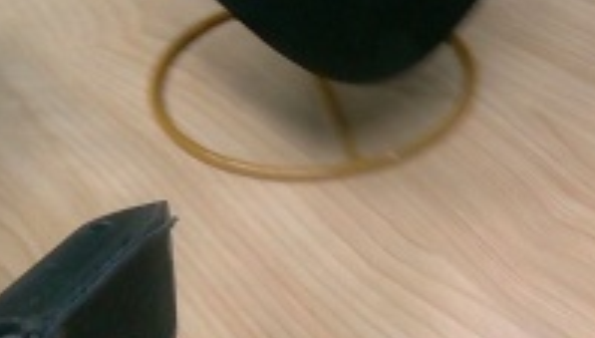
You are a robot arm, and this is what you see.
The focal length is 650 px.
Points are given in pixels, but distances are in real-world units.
point-to-point distance the point at x=414, y=180–the point at x=291, y=43: 3 in
proximity winner the point at x=243, y=46 vs the point at x=414, y=180: The point at x=414, y=180
distance from camera to the point at x=497, y=112: 12 in
camera-nearest of the point at x=291, y=43 and the point at x=97, y=297: The point at x=97, y=297
straight-line distance the point at x=97, y=297 to the point at x=464, y=195: 8 in
